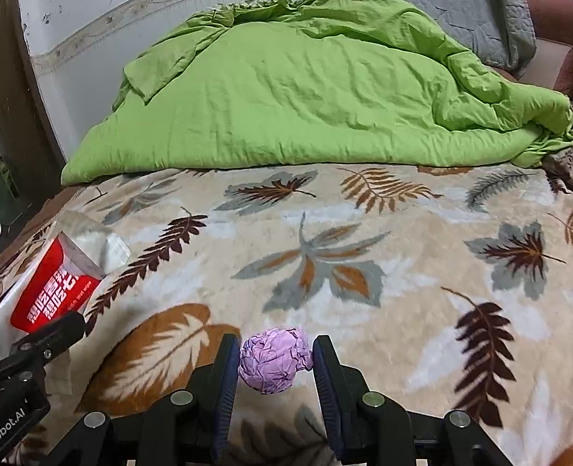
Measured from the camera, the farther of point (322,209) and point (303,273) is point (322,209).
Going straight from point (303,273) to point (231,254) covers 9.3 centimeters.
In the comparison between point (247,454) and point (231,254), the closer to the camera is point (247,454).
